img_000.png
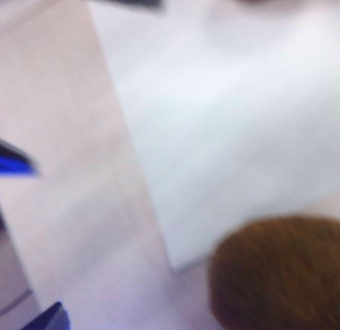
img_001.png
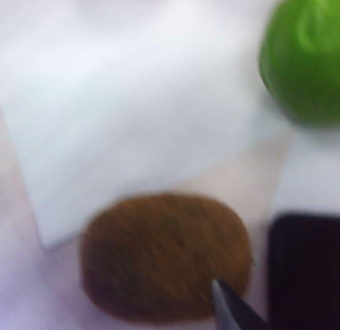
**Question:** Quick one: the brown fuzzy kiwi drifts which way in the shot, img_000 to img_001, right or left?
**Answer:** left

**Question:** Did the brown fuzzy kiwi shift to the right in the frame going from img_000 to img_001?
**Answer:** no

